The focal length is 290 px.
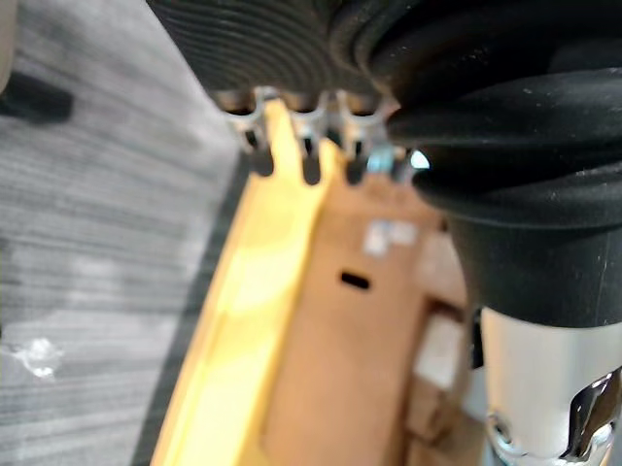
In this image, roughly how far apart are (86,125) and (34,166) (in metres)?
0.101

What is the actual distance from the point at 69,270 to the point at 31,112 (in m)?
0.257

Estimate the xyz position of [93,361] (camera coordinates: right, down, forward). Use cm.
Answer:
(-42.7, 22.3, 55.7)

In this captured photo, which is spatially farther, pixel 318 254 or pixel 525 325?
pixel 318 254

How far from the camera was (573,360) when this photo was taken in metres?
0.064

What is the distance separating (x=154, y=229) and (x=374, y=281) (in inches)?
17.64

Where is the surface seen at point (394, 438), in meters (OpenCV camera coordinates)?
(0.110, 0.291, 0.442)

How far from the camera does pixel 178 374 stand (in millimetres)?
675

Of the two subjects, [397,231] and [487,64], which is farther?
[397,231]

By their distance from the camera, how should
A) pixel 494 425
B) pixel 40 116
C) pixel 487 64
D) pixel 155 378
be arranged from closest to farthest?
pixel 487 64
pixel 494 425
pixel 40 116
pixel 155 378

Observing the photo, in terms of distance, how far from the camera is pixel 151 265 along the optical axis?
602 millimetres

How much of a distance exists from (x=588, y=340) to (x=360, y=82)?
0.078 metres

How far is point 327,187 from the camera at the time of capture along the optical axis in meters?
0.620

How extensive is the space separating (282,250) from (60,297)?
1.274 ft

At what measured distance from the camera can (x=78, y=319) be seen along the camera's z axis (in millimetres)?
530

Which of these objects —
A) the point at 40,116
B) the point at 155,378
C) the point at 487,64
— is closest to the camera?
the point at 487,64

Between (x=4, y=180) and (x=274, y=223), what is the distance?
413 mm

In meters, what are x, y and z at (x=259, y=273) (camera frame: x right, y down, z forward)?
(-0.117, 0.058, 0.563)

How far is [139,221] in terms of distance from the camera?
57.5 cm

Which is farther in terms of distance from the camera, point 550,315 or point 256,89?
point 256,89

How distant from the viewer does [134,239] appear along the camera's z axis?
0.574m

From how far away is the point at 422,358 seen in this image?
462 millimetres

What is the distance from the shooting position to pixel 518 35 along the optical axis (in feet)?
0.136
